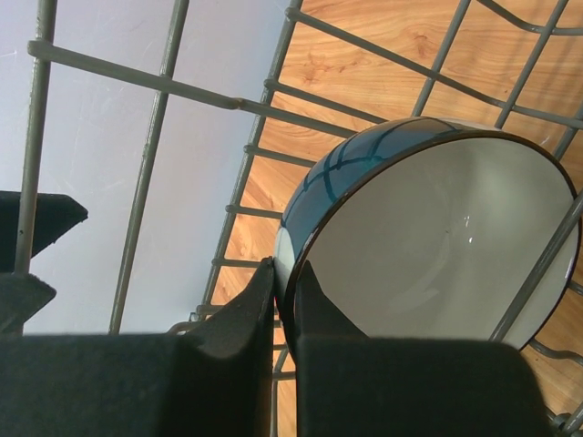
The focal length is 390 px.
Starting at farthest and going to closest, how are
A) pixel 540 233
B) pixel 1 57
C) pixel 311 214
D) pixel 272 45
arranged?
1. pixel 272 45
2. pixel 1 57
3. pixel 540 233
4. pixel 311 214

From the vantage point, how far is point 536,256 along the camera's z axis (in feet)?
0.505

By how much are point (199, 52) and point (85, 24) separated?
0.149m

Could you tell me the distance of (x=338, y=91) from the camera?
0.416 m

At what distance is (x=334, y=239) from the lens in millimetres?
150

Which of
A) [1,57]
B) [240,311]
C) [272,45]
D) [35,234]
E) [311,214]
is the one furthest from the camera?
[272,45]

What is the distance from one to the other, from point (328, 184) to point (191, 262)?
61.7 centimetres

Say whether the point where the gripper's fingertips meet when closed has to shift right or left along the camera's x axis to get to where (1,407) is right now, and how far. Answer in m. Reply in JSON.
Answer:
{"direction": "left", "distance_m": 0.023}

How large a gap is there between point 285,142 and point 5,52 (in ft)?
1.200

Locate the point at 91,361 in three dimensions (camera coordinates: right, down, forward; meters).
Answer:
(-0.017, 0.012, 0.034)

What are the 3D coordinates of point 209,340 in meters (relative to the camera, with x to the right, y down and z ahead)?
(-0.016, 0.023, 0.076)

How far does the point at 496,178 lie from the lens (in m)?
0.143

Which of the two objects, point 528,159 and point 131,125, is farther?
point 131,125

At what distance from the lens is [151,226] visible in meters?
0.650

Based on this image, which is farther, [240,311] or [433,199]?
[433,199]

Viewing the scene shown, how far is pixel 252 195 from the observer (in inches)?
22.68

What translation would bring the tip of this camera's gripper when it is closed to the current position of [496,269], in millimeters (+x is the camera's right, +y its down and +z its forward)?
(88, 3, 15)

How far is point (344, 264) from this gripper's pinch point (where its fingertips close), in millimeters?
22

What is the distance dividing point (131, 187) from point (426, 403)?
64.3cm

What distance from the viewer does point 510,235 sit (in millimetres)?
156

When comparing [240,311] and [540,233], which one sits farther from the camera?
[540,233]

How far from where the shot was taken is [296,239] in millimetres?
121

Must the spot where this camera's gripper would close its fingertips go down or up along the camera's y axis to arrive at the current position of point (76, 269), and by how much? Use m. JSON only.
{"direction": "down", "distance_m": 0.061}

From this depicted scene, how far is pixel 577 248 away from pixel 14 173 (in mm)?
639

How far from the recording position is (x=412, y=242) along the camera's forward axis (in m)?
0.163

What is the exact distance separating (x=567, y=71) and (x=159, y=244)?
0.604 m

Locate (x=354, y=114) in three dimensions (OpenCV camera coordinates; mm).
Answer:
(55, -90, 334)
